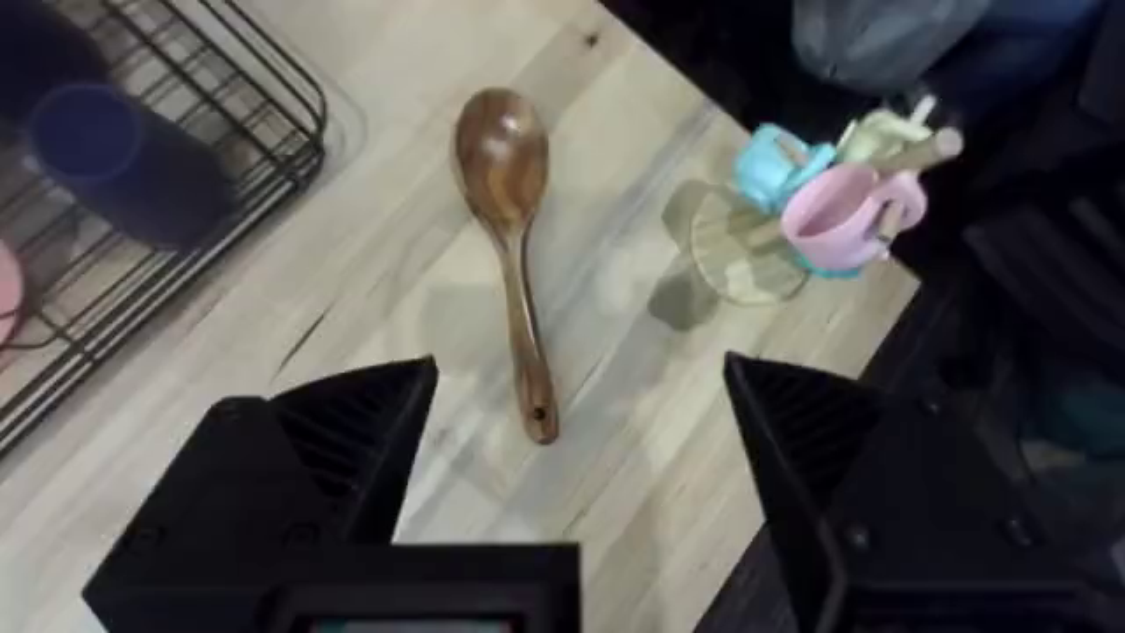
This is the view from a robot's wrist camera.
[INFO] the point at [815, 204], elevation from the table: 5.2 inches.
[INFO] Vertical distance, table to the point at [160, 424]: 0.0 inches.
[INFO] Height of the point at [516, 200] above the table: 1.0 inches.
